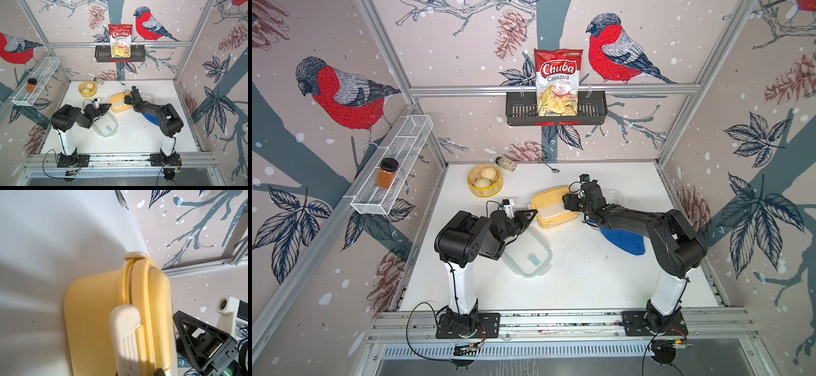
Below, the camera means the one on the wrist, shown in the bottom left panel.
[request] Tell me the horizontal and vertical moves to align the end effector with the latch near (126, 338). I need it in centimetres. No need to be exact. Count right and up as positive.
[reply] [-1, 4]
